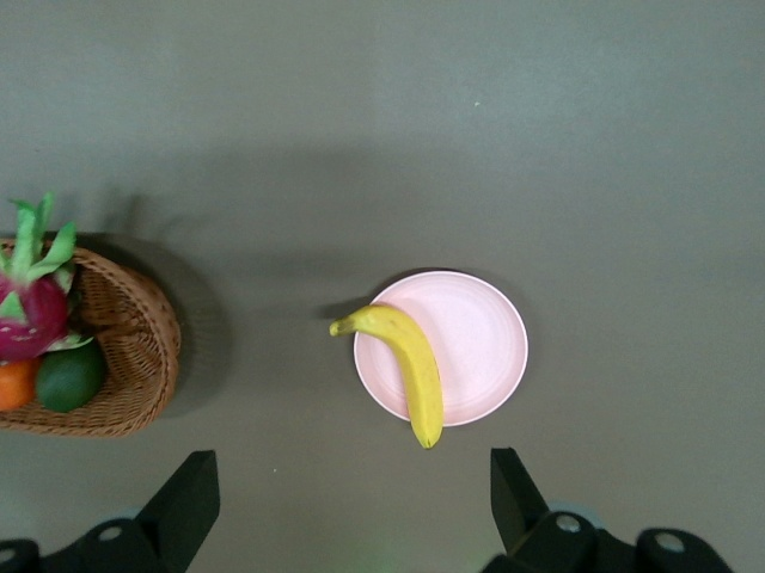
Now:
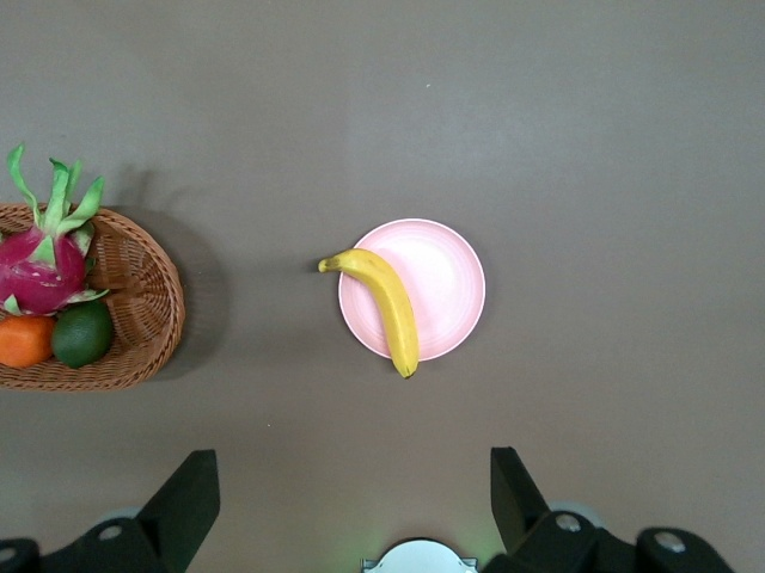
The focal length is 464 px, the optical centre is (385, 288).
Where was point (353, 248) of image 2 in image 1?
[372, 303]
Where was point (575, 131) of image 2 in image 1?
[664, 169]
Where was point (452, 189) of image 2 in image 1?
[497, 232]
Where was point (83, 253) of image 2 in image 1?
[64, 291]
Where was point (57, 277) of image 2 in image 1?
[31, 330]
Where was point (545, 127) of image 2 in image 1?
[625, 161]
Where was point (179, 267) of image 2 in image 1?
[175, 305]
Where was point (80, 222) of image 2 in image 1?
[54, 267]
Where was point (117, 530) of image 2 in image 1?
on the gripper
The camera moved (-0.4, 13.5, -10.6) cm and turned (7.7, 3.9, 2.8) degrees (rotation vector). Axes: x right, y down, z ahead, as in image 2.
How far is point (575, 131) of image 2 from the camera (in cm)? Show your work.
Same point in image 1: (664, 169)
Lens distortion: small
Corrected for the turn = (664, 169) rotated by (-7.7, -3.9, -2.8) degrees = (612, 225)
Disparity in y = 225 − 131 = 94 px
Pixels from centre = 225 − 288 = -63 px
Depth = (focal length × move down − pixels from centre × move ahead) ÷ disparity = (464 × 13.5 − (-63) × (-10.6)) ÷ 94 = (6264 − 667.8) ÷ 94 = 5596.2 ÷ 94 = 59.5 cm
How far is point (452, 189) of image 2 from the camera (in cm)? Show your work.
Same point in image 1: (497, 232)
Lens distortion: small
Corrected for the turn = (497, 232) rotated by (-7.7, -3.9, -2.8) degrees = (462, 290)
Disparity in y = 290 − 189 = 101 px
Pixels from centre = 290 − 288 = 2 px
Depth = (focal length × move down − pixels from centre × move ahead) ÷ disparity = (464 × 13.5 − 2 × (-10.6)) ÷ 101 = (6264 − (-21.2)) ÷ 101 = 6285.2 ÷ 101 = 62.2 cm
